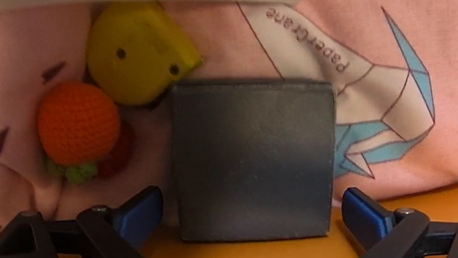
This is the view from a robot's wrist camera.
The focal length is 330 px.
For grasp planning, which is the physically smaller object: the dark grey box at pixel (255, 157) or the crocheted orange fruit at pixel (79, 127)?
crocheted orange fruit
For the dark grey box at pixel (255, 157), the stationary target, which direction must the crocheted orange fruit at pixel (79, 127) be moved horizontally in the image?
right
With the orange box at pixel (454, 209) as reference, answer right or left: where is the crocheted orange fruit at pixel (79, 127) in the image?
left
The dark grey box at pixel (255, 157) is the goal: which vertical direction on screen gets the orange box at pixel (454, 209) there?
up
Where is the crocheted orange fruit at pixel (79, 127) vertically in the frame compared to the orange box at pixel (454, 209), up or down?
up
